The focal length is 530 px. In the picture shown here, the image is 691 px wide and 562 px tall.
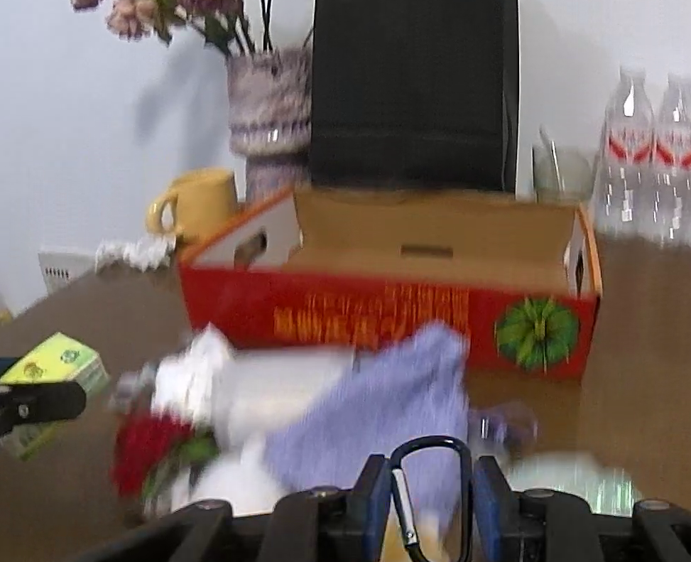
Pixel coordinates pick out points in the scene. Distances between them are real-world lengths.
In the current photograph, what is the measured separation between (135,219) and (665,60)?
1.003 m

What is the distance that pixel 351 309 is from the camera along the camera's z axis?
38.1cm

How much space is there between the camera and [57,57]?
1.008 m

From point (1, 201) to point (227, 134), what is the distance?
3.105 feet

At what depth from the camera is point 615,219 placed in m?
0.608

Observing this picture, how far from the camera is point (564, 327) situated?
33.0cm

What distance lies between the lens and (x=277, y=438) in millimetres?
249

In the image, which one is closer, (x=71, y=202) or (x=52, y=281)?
(x=71, y=202)

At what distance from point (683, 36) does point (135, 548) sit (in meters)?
0.716

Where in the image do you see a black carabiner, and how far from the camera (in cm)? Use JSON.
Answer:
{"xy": [434, 507], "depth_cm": 24.1}

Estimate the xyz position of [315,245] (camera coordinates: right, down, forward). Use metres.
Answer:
(-0.036, -0.042, 0.628)

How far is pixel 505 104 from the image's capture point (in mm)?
557

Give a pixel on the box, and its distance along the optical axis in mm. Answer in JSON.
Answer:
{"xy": [388, 308], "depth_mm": 370}

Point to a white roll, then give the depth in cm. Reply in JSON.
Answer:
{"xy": [275, 390], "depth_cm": 30.6}

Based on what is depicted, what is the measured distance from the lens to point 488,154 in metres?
0.579

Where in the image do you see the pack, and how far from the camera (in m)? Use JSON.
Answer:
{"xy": [55, 369], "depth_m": 0.225}

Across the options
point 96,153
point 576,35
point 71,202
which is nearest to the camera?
point 576,35

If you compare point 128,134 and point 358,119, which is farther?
point 128,134

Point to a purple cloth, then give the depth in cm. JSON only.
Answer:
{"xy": [388, 422], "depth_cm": 27.9}

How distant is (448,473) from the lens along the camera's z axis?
10.07 inches

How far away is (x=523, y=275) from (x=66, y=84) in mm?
1070

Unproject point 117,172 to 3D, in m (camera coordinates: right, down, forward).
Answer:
(-0.491, -0.239, 1.041)
